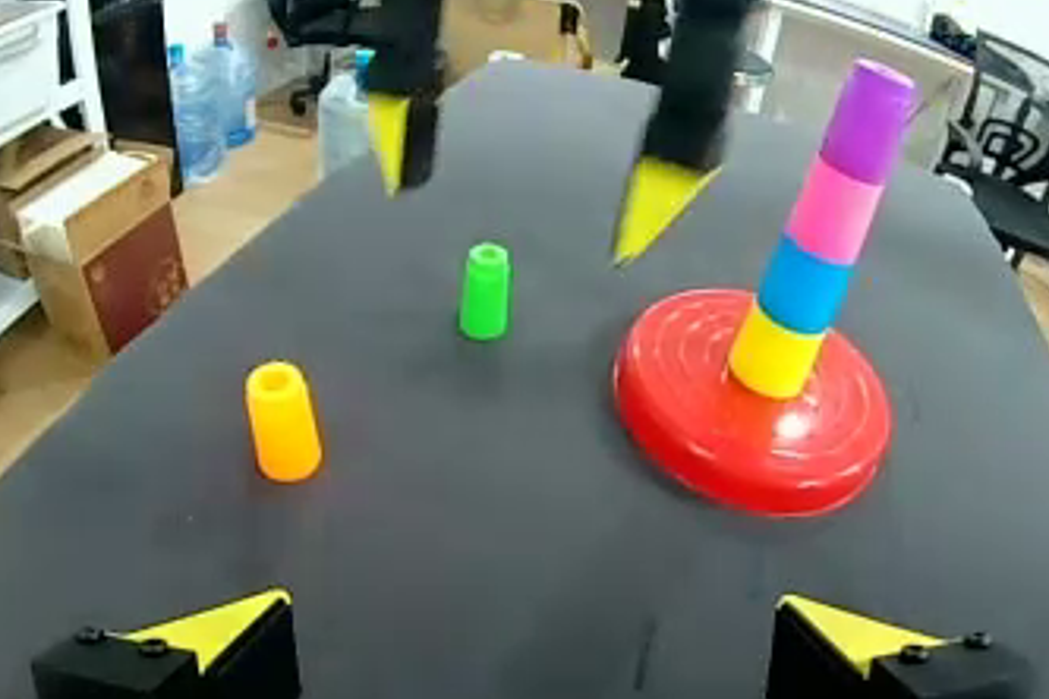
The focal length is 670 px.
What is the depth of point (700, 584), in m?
0.297
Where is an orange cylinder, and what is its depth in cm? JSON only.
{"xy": [275, 392], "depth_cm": 29.5}
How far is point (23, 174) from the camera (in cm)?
117.5
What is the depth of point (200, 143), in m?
2.067
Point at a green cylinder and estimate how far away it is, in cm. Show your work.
Location: (486, 275)
Edges: (485, 244), (485, 338)
Size in pixels = 338 − 244 = 94 px
Real size ≈ 5.8 cm
Distance = focal length × real size / size in pixels = 670 × 5.8 / 94 = 41.3 cm
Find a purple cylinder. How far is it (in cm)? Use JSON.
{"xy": [877, 99], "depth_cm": 25.9}
